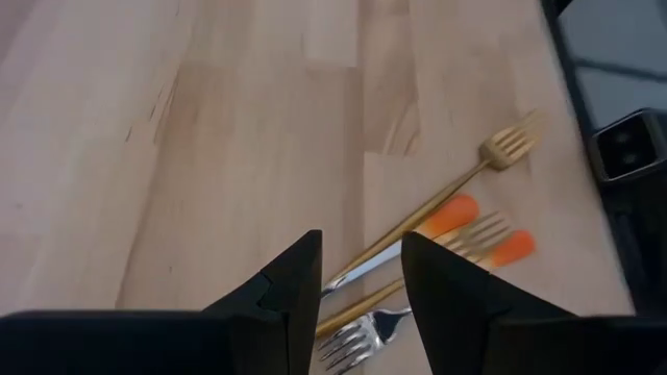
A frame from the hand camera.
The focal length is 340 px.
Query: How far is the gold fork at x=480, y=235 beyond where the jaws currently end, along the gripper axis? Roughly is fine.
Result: about 12 centimeters
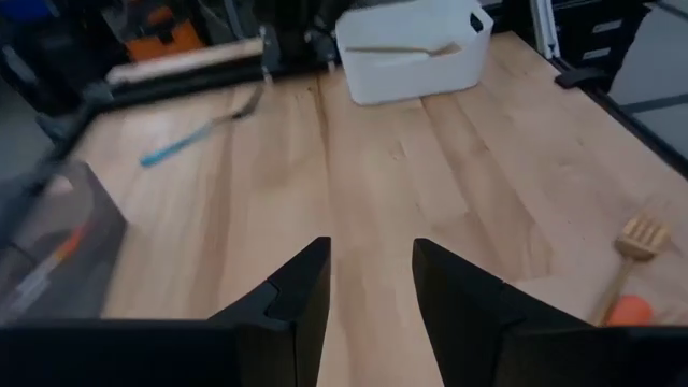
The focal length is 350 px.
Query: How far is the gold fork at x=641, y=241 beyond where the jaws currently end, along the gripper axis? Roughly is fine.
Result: about 16 centimeters
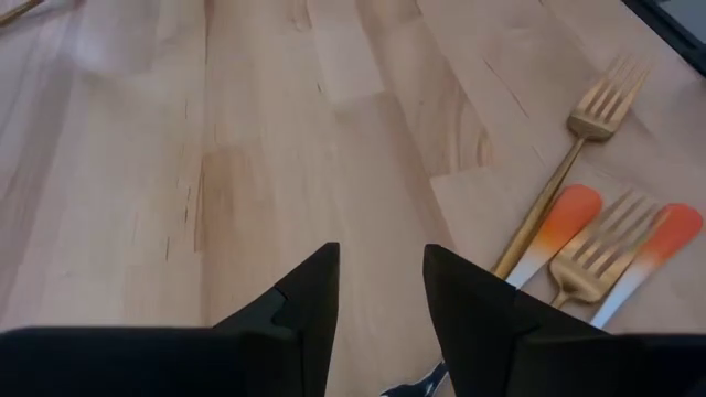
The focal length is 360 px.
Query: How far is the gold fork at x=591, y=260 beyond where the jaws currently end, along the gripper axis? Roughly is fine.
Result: about 6 centimeters
